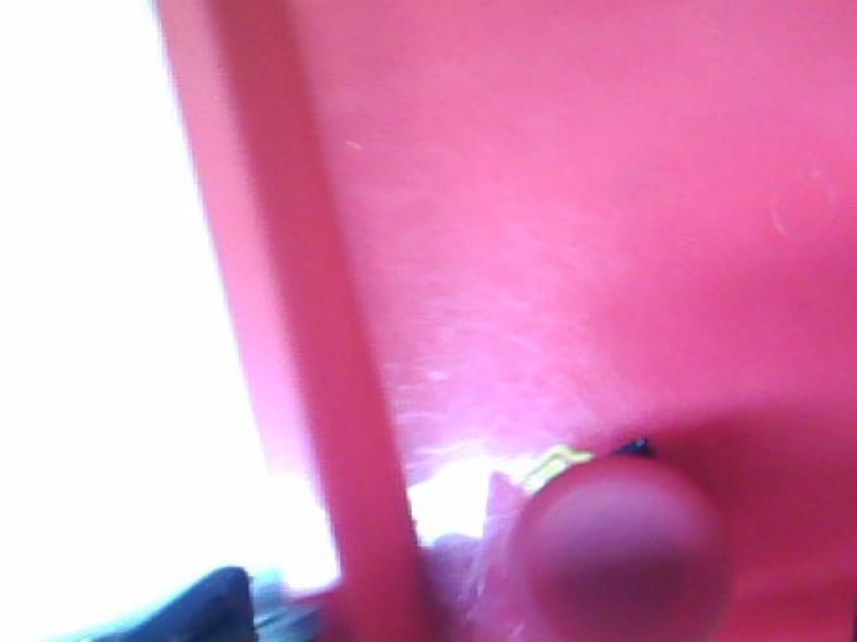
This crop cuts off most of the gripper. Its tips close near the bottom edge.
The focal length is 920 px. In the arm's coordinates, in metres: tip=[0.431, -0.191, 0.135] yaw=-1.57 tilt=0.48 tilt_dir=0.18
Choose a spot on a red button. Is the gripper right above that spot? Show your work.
Red button: at (623, 567)
Spot straight below the gripper: (597, 596)
Offset right in the picture ≈ 0.005 m
Offset up in the picture ≈ 0.005 m
Picture right, in the arm's axes = (cos(yaw), sin(yaw)) = (cos(-1.57), sin(-1.57)) = (0.001, -1.000)
Picture up, in the arm's axes = (-sin(yaw), cos(yaw)) = (1.000, 0.001)
Move = offset right * picture right + offset up * picture up = 0.005 * (0.001, -1.000) + 0.005 * (1.000, 0.001) = (0.005, -0.005) m
Goal = tip + move = (0.431, -0.191) + (0.005, -0.005) = (0.436, -0.196) m
Distance to move = sqrt(0.005^2 + (-0.005)^2) = 0.007 m
Lined up (within 0.02 m)? 0.007 < 0.02, so yes
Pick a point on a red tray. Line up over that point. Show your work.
Red tray: at (711, 196)
Spot straight below the gripper: (597, 596)
Offset right in the picture ≈ 0.026 m
Offset up in the picture ≈ 0.089 m
Picture right, in the arm's axes = (cos(yaw), sin(yaw)) = (cos(-1.57), sin(-1.57)) = (0.001, -1.000)
Picture up, in the arm's axes = (-sin(yaw), cos(yaw)) = (1.000, 0.001)
Move = offset right * picture right + offset up * picture up = 0.026 * (0.001, -1.000) + 0.089 * (1.000, 0.001) = (0.089, -0.026) m
Goal = tip + move = (0.431, -0.191) + (0.089, -0.026) = (0.520, -0.217) m
Distance to move = sqrt(0.089^2 + (-0.026)^2) = 0.093 m
Lined up to begin with (within 0.02 m)? 0.093 >= 0.02, so no
